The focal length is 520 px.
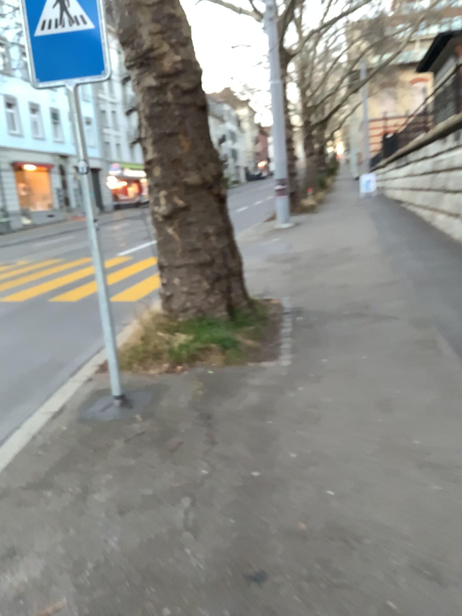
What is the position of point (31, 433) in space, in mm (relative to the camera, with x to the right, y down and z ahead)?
(-1527, 1014, 3986)

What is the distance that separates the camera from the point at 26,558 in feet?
7.62

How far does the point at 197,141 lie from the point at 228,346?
1.93m

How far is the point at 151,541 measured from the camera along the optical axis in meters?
2.32

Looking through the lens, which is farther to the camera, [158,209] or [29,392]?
[158,209]

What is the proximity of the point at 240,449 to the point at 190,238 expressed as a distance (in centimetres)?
249

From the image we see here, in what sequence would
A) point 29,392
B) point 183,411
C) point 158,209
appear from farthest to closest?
point 158,209
point 29,392
point 183,411

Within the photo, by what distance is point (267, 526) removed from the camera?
231 centimetres

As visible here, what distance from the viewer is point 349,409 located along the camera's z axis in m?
3.31

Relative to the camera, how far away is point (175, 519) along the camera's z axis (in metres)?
2.44

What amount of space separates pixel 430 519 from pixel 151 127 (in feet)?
12.8

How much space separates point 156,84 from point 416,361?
3246 millimetres

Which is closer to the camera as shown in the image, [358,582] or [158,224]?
[358,582]

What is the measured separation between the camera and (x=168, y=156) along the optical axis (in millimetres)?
4785

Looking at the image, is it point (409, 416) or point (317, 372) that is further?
point (317, 372)

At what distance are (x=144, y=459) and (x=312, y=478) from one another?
1006 mm

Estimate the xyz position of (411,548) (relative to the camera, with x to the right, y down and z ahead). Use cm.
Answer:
(72, 98, 206)

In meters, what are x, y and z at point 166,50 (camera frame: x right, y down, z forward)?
(-0.57, -2.24, 4.63)

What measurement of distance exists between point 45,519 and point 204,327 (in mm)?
2286

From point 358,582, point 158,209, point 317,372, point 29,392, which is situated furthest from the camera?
point 158,209

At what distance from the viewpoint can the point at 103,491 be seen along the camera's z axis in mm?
2766

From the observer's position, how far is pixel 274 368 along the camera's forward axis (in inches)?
166

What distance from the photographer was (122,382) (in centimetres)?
425
